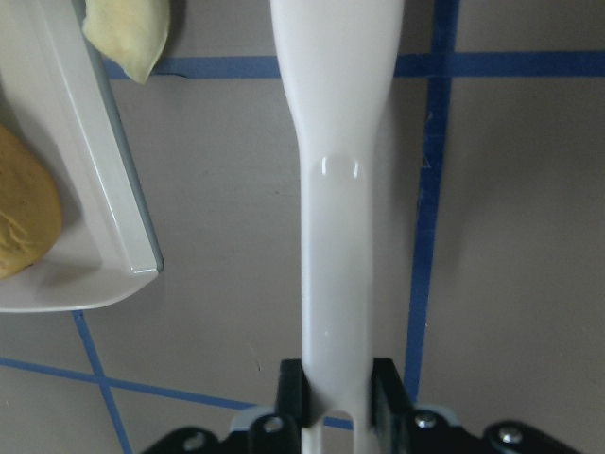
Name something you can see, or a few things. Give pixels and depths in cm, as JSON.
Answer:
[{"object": "crescent", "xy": [128, 33], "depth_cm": 19.7}]

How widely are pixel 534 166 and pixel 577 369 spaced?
0.12m

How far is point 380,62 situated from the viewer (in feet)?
0.42

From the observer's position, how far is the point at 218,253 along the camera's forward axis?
0.26 m

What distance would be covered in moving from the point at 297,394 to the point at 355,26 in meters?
0.11

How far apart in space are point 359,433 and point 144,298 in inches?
7.78

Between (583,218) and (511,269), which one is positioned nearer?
(583,218)

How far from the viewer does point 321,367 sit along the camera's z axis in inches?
5.46

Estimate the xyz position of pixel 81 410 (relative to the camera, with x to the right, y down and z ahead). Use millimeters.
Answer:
(-194, 159, 373)

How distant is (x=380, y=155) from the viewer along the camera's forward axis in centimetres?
20.9

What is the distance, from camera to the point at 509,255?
0.22 m

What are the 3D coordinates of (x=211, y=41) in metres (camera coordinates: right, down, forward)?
(-0.045, -0.084, 0.201)

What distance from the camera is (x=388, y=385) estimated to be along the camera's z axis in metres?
0.14

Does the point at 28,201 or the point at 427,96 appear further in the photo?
the point at 28,201

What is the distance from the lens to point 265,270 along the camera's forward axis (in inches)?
10.13

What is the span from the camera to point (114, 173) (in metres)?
0.25

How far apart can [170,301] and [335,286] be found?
0.18 metres

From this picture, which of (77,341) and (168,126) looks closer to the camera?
(168,126)
